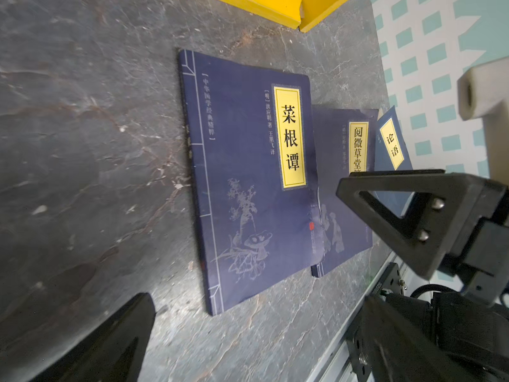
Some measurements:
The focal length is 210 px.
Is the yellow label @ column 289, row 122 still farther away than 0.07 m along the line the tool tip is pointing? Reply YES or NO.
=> YES
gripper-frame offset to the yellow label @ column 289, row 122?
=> Right 3.6 cm, up 4.3 cm, forward 15.7 cm
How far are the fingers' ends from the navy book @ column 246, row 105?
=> About 15.0 cm
